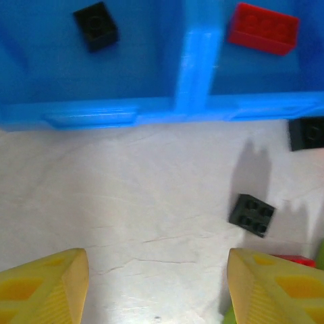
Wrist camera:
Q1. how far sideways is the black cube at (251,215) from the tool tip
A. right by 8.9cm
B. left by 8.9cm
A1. A.

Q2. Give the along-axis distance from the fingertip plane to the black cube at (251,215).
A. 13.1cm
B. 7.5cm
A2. A.

